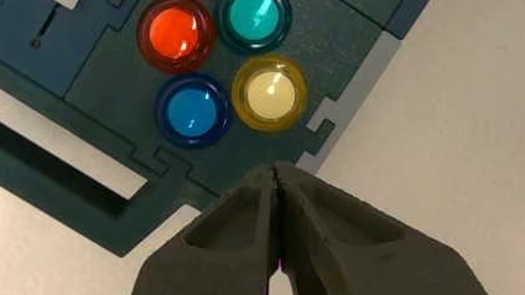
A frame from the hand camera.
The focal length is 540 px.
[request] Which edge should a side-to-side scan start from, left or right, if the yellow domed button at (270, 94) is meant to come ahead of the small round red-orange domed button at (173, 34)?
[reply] Right.
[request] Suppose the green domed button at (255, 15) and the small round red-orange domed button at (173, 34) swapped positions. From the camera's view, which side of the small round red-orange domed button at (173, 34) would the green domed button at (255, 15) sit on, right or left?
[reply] Left.
